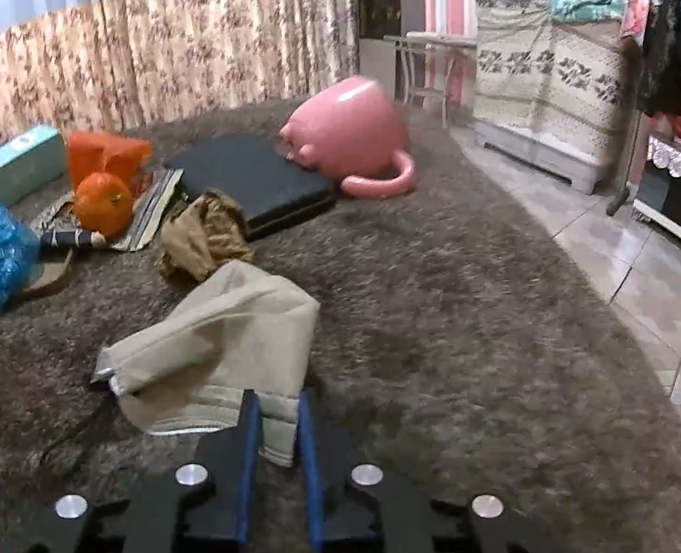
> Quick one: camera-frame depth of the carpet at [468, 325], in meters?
0.174 meters
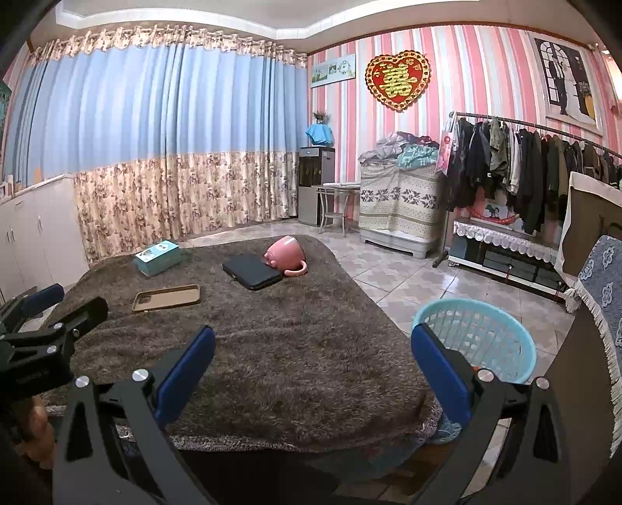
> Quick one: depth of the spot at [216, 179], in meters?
2.503 meters
